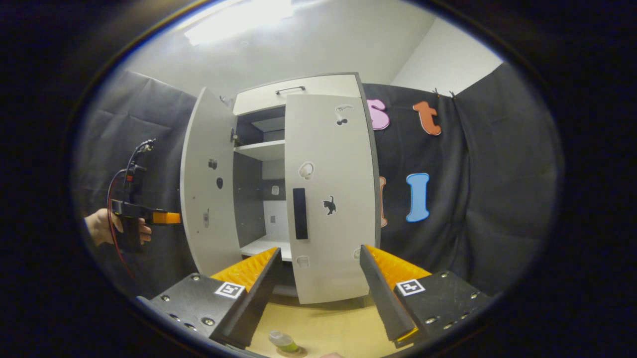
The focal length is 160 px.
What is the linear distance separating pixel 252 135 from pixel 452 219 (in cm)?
130.6

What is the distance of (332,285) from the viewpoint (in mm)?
434

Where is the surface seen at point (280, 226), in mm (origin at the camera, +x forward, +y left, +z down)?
(788, 201, 259)

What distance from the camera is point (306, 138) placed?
1.482ft

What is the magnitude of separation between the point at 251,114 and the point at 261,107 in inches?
2.37

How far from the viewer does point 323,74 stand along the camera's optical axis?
51.9 cm

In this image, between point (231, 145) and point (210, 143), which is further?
point (231, 145)

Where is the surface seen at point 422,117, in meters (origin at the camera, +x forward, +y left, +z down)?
(0.782, -0.662, -0.478)

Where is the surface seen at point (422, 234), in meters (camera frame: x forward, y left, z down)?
(0.784, -0.637, 0.364)

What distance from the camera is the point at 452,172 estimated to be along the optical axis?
750 millimetres

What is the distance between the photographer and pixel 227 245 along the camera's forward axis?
0.45 meters

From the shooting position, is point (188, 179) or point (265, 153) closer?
point (188, 179)

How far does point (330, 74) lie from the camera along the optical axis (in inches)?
20.21

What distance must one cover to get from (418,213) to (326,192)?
2.236 ft

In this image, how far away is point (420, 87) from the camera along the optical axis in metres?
1.16

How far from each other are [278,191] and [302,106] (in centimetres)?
49.1

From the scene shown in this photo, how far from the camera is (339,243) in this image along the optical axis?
0.44 metres

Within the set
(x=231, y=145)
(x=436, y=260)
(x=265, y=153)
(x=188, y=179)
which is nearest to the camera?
(x=188, y=179)

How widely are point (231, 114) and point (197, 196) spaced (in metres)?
0.38

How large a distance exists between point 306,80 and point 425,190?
887 mm

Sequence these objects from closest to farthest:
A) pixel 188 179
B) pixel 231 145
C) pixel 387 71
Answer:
pixel 188 179 → pixel 231 145 → pixel 387 71

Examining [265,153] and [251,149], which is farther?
[265,153]

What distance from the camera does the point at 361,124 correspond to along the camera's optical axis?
45.7 cm
